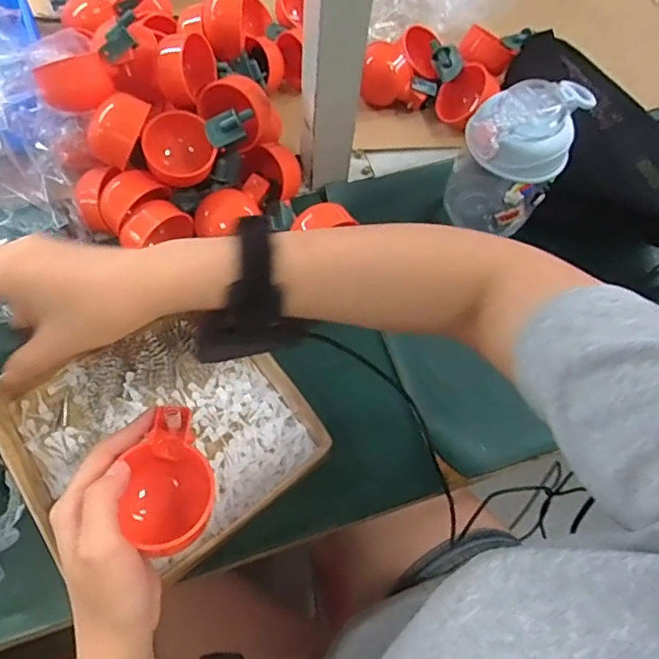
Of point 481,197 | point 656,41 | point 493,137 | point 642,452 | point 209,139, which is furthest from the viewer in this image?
point 656,41

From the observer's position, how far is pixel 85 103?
1.488 feet

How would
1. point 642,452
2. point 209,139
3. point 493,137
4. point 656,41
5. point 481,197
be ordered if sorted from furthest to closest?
point 656,41 > point 481,197 > point 209,139 > point 493,137 > point 642,452

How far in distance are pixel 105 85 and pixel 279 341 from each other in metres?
0.273

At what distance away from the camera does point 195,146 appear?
0.489m

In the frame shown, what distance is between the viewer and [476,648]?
0.250 meters

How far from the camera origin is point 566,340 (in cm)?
27.5

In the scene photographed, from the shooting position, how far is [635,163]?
1.649ft

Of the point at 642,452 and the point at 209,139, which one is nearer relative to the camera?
the point at 642,452

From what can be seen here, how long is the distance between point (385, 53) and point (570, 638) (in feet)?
1.715

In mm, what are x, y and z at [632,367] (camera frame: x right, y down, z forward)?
(130, 16, 250)

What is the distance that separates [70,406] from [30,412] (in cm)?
3.1

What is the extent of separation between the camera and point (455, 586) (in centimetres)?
28.9

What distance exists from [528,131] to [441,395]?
0.219m

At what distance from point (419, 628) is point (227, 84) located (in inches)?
16.20

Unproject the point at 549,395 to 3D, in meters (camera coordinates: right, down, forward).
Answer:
(0.107, 0.032, 0.282)

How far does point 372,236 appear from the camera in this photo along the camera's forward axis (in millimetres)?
329

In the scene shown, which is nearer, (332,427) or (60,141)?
(332,427)

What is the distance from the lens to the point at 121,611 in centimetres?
29.3

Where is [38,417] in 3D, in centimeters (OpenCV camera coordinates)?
(-22.6, 6.8, 42.5)

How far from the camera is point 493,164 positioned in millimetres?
444

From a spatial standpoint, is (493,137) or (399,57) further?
(399,57)

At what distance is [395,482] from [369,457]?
2.8 centimetres
